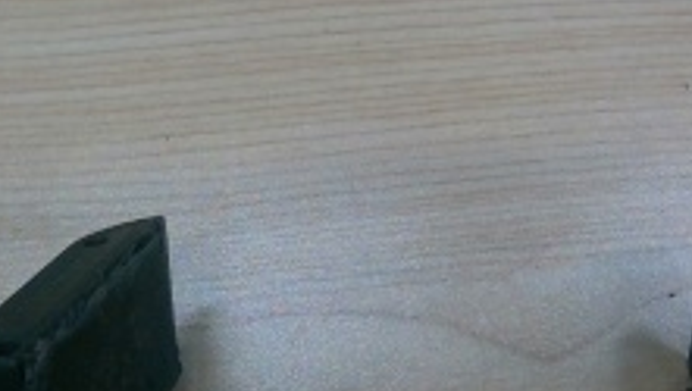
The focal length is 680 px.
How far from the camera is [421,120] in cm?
13.3

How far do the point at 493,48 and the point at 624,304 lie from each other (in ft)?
0.19

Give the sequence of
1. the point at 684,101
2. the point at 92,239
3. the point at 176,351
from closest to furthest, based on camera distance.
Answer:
the point at 92,239
the point at 176,351
the point at 684,101

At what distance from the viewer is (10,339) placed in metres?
0.07

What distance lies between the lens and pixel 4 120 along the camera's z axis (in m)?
0.14

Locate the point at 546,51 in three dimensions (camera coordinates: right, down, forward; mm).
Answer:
(41, -29, 140)

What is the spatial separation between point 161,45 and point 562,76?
8.2cm

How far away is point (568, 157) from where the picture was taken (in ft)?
0.42

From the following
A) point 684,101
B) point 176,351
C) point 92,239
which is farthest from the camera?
point 684,101

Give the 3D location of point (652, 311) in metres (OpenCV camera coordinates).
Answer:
(0.053, 0.020, 0.113)

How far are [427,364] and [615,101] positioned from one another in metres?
0.07

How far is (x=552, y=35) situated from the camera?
142 millimetres

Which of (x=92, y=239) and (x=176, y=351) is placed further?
(x=176, y=351)

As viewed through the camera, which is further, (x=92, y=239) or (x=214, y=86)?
(x=214, y=86)

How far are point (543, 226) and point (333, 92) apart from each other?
4.8cm

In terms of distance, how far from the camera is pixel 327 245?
0.12 m

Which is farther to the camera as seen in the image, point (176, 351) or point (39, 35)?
point (39, 35)

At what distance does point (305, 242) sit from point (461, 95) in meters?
0.04

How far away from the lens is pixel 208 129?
0.13m

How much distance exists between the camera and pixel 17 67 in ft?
0.46

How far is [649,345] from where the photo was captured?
0.11m

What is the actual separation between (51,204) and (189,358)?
4.0 cm

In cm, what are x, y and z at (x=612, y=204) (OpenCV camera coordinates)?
(4.9, 0.2, 12.3)
